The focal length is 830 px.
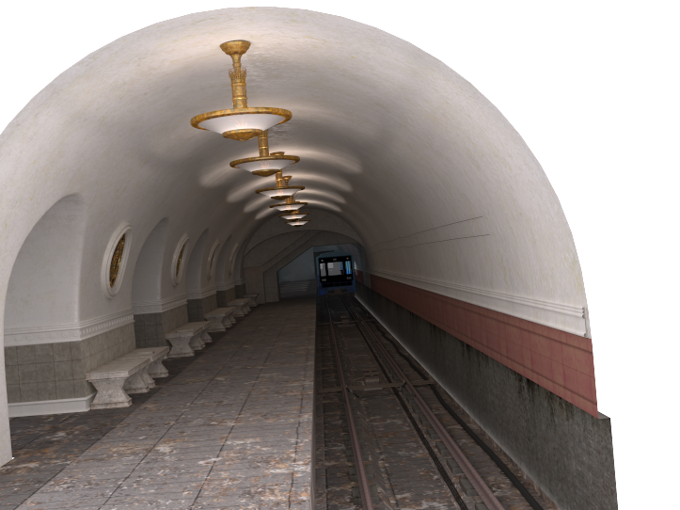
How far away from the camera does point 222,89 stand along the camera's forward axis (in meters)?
10.1

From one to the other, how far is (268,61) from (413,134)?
2294mm

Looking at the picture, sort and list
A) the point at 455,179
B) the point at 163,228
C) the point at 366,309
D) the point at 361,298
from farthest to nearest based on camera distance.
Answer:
1. the point at 361,298
2. the point at 366,309
3. the point at 163,228
4. the point at 455,179

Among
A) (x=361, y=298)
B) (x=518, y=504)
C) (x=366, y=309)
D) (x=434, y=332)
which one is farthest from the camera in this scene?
(x=361, y=298)

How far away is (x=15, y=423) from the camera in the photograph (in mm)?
10705

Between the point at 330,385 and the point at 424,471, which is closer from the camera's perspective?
the point at 424,471

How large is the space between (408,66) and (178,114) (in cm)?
384

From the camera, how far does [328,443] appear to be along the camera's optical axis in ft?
42.1

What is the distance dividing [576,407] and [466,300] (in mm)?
4766

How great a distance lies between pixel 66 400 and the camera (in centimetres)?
1128

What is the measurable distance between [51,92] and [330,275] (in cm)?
4101

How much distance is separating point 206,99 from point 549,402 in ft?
17.8

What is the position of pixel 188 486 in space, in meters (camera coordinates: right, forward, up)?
(-1.28, 7.00, -1.96)

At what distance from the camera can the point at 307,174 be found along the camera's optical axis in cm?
2115

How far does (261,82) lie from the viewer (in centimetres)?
1007

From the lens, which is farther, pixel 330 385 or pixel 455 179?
pixel 330 385

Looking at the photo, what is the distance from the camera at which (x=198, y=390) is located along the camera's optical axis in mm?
12385

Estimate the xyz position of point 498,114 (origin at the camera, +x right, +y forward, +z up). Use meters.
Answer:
(1.35, 7.21, 1.20)

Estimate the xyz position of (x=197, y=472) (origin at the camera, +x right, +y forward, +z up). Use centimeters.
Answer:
(-128, 743, -196)

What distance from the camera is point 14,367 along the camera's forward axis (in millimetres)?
11277

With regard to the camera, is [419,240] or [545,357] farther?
[419,240]

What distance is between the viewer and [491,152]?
8.29m

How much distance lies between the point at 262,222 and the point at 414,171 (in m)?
22.5
